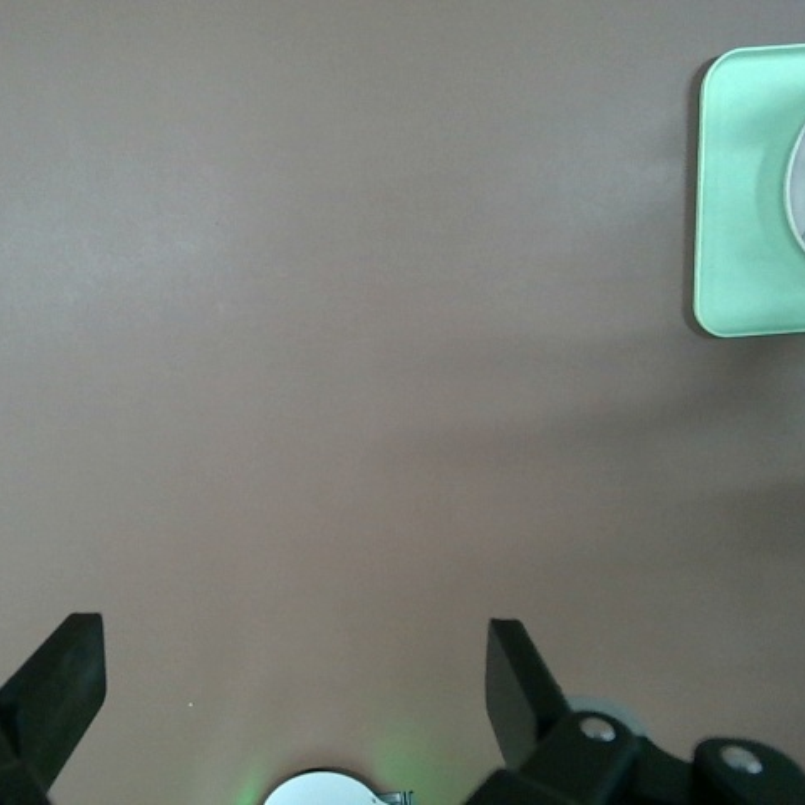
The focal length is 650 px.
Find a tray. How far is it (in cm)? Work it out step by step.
Location: (758, 285)
Endpoints: (781, 46), (781, 332)
Span in the image = 332 − 46 = 286 px
Physical span ≈ 26.7 cm
Distance = focal length × physical span / span in the image = 650 × 26.7 / 286 = 60.7 cm
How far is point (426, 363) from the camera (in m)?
0.65
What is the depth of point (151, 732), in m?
0.72
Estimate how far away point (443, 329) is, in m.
0.65
